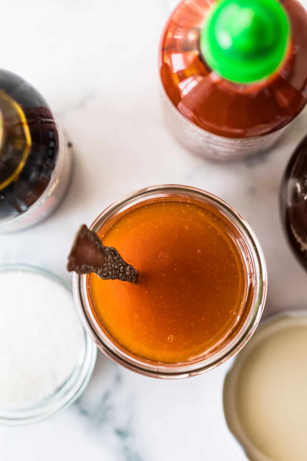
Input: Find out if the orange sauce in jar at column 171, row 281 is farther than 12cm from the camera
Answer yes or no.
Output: Yes.
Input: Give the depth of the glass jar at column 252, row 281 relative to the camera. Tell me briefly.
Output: 28.2cm or so.
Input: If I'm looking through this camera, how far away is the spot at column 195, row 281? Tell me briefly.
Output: Looks like 27.6cm.
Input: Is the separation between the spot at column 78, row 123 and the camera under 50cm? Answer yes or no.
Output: Yes.
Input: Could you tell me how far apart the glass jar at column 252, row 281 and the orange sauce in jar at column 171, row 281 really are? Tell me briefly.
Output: They're about 3.4cm apart.
